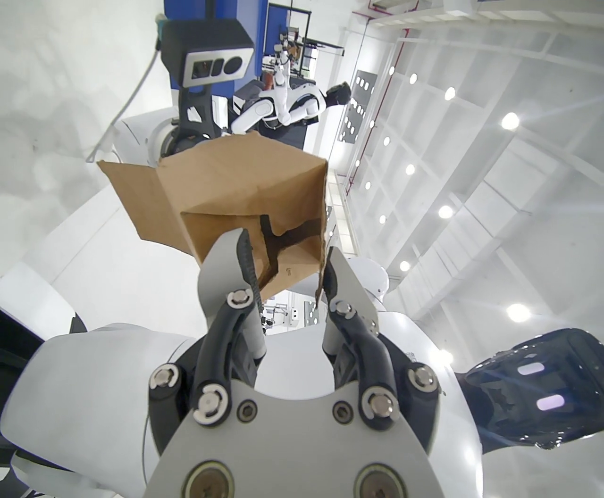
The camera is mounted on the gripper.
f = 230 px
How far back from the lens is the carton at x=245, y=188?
11.2 cm.
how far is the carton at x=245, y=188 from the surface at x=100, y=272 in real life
162.0 cm.
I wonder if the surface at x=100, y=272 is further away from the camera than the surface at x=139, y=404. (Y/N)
Y.
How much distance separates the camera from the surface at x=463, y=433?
24.2 cm.
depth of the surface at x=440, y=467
21.2 cm.
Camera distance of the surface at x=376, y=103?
718.7 cm.
